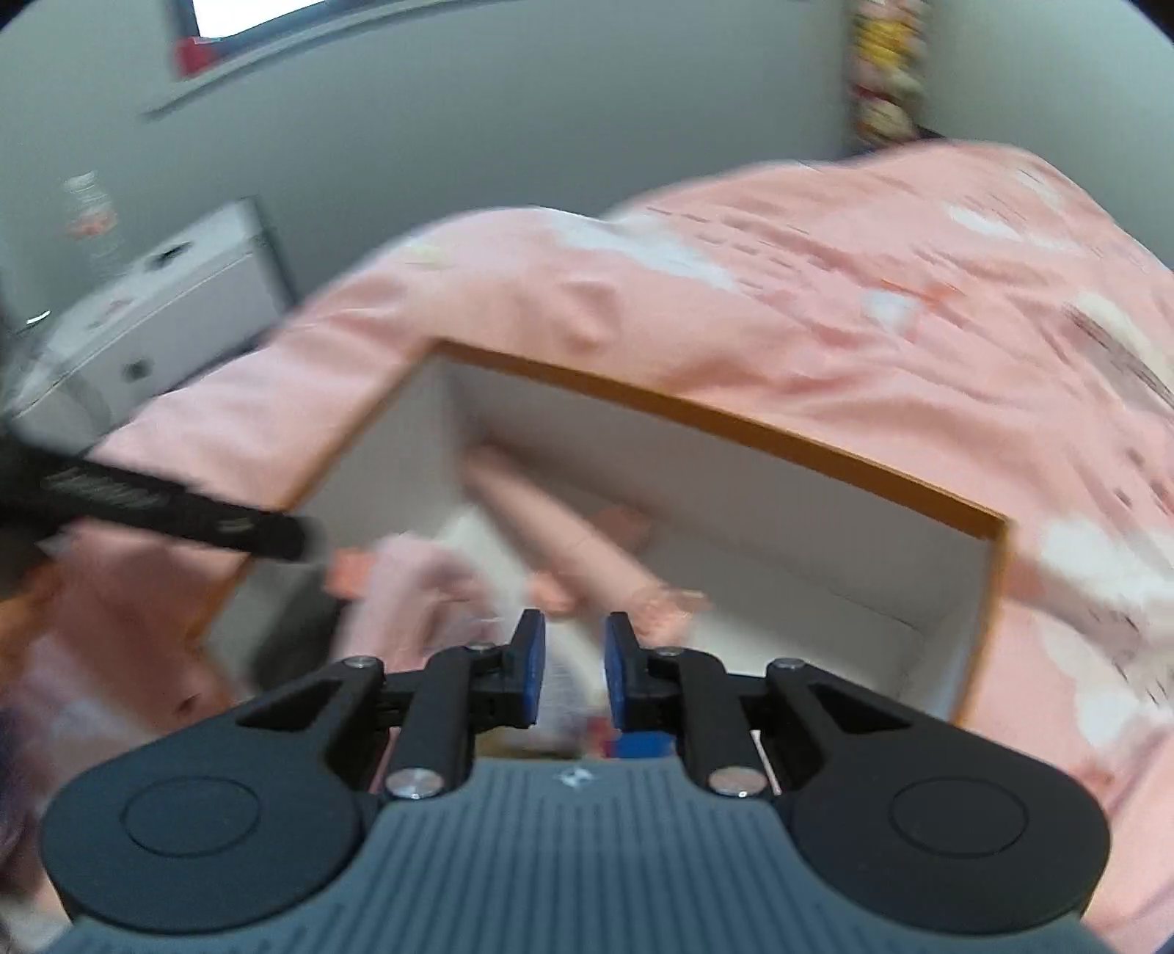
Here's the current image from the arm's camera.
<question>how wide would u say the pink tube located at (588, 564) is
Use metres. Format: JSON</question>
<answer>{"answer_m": 0.03}</answer>
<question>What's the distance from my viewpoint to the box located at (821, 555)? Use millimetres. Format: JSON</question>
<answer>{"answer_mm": 251}</answer>
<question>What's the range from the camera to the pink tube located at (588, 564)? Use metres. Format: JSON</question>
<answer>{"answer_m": 0.28}</answer>
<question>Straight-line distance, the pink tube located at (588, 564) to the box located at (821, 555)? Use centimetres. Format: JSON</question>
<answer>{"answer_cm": 12}</answer>
